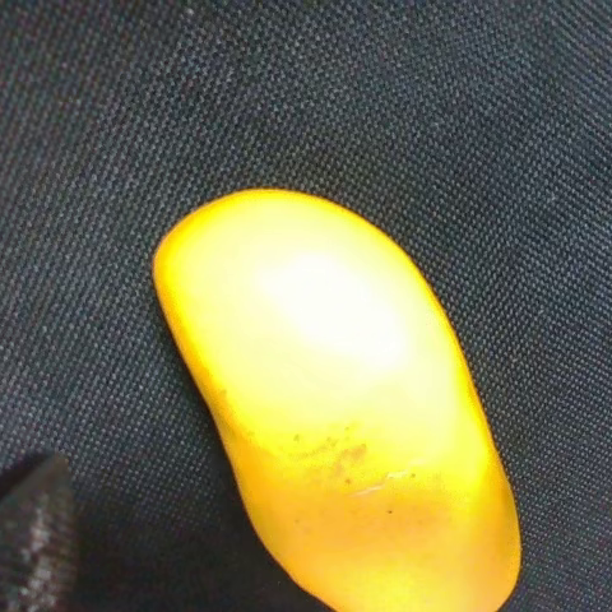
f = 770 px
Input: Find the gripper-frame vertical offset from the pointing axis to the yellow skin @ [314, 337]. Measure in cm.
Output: 0.9 up
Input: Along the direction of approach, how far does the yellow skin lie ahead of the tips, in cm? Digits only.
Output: 4.1
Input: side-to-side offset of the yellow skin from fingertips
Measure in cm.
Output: 0.8 to the left
